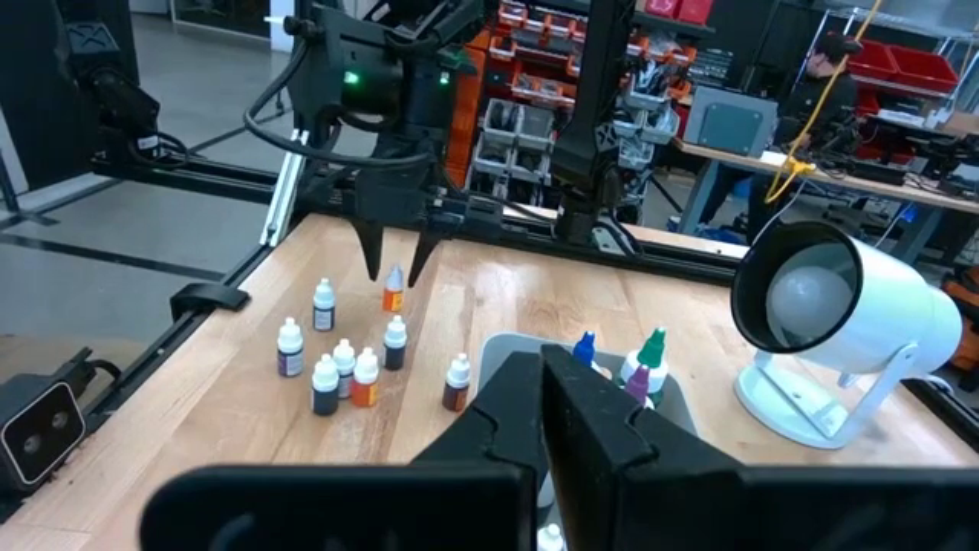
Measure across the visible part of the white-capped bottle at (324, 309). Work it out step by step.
Physical size ≈ 4.8 cm
Opposite edges: (324, 279), (324, 331)
Size in pixels = 331 − 279 = 52 px
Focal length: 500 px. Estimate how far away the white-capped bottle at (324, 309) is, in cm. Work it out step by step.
Distance from the camera = focal length × physical size ÷ size in pixels = 500 × 4.8 ÷ 52 = 46.2 cm
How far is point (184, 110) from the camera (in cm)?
328.8
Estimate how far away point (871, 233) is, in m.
3.242
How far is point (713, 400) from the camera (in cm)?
46.4
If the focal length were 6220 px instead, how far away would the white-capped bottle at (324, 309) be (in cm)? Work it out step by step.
Distance from the camera = focal length × physical size ÷ size in pixels = 6220 × 4.8 ÷ 52 = 574.2 cm
